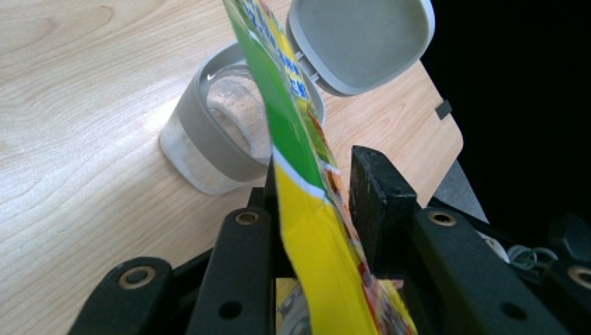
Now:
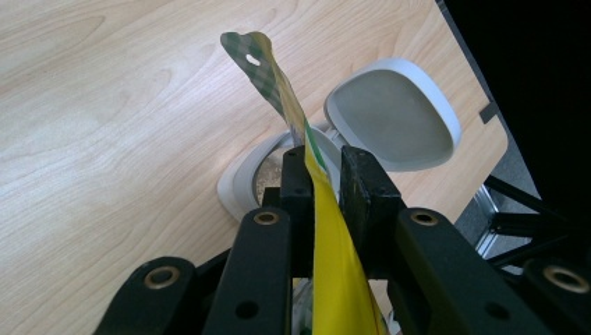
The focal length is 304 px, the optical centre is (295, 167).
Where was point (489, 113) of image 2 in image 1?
[444, 111]
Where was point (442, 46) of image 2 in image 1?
hidden
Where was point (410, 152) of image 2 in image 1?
[382, 65]
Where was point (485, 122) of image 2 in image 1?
[441, 118]
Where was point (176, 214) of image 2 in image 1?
[106, 166]
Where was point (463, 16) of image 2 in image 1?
hidden
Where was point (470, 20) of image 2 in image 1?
hidden
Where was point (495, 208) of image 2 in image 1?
hidden
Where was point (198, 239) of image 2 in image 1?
[133, 199]
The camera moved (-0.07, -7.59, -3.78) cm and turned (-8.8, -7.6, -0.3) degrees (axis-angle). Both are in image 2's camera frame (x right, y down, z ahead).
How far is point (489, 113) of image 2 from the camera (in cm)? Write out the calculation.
Match in image 1: (444, 111)
Lens distortion: small
Corrected for the turn = (444, 111) rotated by (8.8, 7.6, 0.3) degrees = (506, 55)
Shift in y = 55 - 113 = -58 px
Pixels from centre = 55 - 167 = -112 px
Depth = (focal length * move down - pixels from centre * move ahead) / shift = (304 * (-7.59) - (-112) * (-3.78)) / (-58) = (-2307.36 - 423.36) / (-58) = -2730.72 / (-58) = 47.1 cm
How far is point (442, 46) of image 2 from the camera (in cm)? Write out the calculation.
Match in image 1: hidden, so can't triangulate
Depth by eye ~ 43.3 cm
